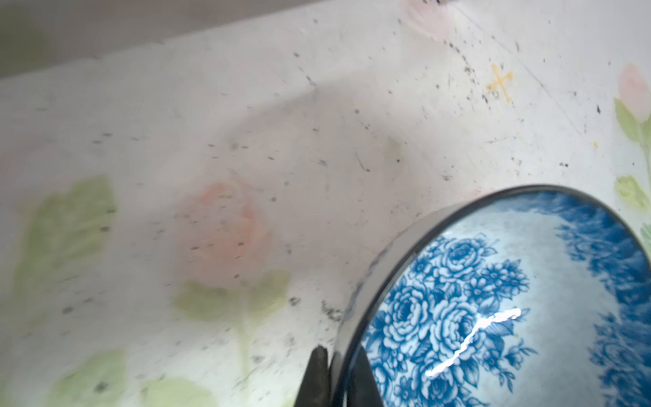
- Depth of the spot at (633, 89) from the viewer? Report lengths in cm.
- 24.2cm
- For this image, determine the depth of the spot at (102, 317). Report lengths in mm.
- 139mm
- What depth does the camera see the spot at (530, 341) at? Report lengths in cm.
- 13.3cm
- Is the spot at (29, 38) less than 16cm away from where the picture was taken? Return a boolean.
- true
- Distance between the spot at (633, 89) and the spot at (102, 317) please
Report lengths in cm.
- 39.2cm
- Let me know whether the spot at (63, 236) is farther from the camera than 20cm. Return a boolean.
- false
